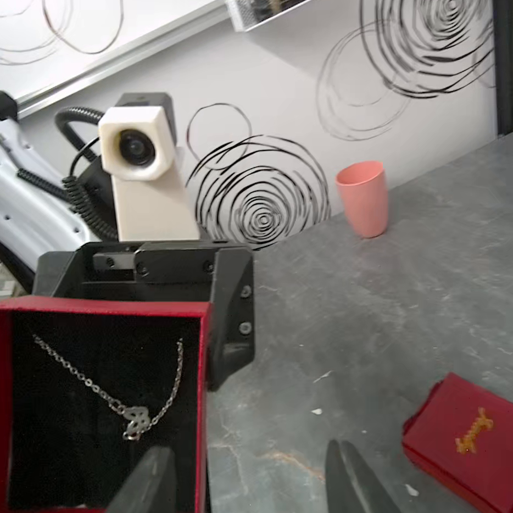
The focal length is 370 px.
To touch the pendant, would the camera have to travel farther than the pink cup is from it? no
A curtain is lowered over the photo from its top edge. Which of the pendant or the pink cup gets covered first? the pink cup
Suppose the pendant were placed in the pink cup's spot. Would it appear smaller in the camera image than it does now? yes
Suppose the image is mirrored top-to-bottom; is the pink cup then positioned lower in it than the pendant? yes
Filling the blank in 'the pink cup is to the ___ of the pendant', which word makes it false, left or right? left
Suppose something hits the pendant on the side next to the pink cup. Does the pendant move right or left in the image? left
